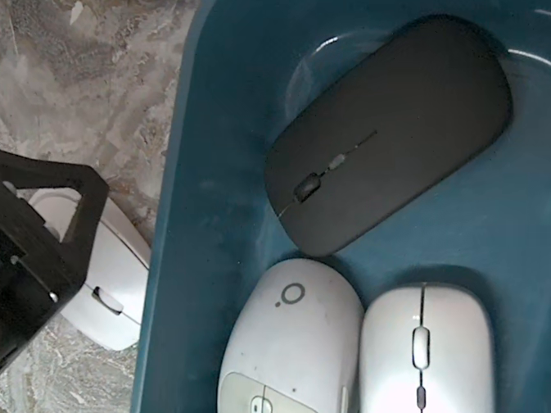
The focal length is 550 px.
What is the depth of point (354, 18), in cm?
23.9
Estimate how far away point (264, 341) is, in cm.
24.0
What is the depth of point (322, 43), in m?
0.250
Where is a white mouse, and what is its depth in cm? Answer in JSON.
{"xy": [288, 369], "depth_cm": 23.2}
